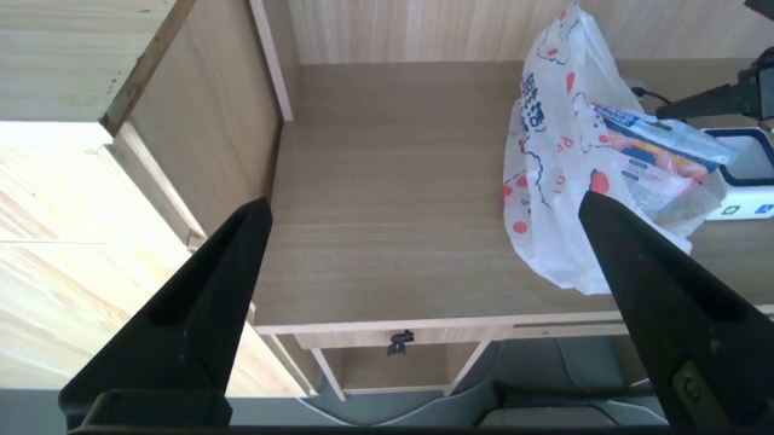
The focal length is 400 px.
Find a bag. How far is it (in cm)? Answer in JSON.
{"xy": [587, 145], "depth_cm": 42.1}
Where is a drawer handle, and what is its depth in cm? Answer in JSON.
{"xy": [399, 338], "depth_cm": 49.1}
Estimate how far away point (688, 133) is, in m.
0.396
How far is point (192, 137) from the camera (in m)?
0.365
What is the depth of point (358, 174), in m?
0.567
